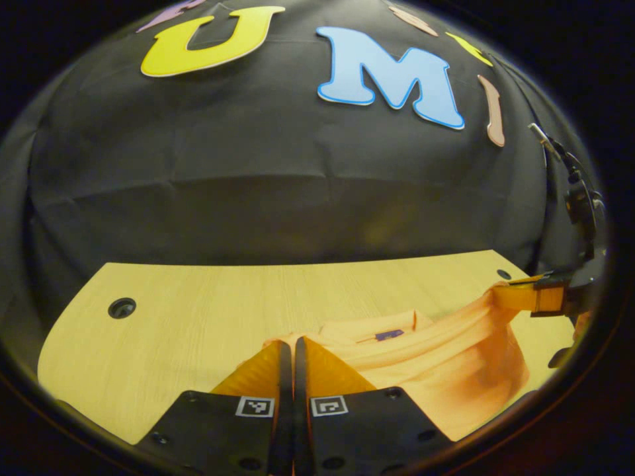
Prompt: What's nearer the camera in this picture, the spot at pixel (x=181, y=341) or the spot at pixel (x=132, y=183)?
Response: The spot at pixel (x=181, y=341) is closer to the camera.

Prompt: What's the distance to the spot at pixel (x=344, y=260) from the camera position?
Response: That's 492 mm.

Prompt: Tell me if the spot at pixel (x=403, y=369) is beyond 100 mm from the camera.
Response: yep

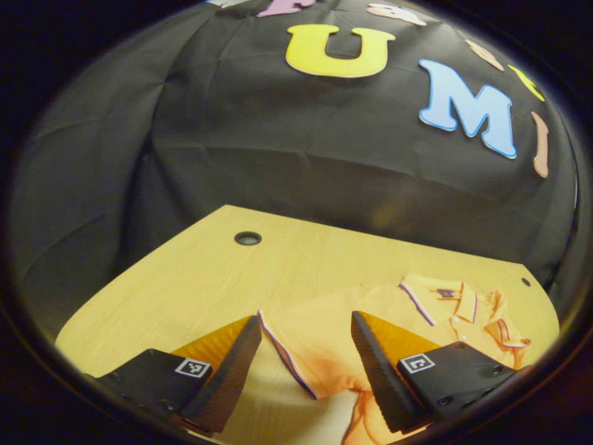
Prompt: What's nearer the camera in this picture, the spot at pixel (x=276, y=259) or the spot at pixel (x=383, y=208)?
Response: The spot at pixel (x=276, y=259) is closer to the camera.

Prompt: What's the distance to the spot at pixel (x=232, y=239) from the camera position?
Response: That's 401 mm.

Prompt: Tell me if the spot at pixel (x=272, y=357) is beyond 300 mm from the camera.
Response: nope

